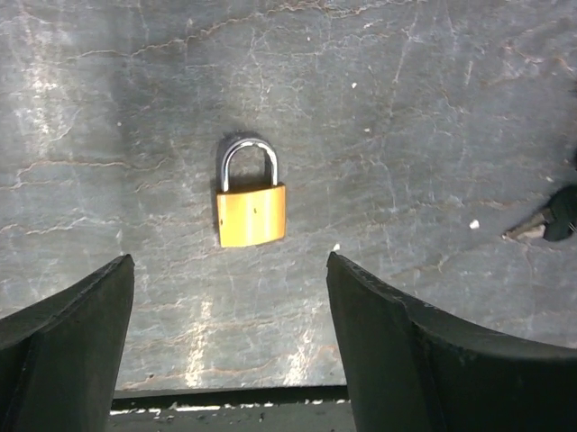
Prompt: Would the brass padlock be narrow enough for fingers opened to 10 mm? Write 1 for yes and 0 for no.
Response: 0

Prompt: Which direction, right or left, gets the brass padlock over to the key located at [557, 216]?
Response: right

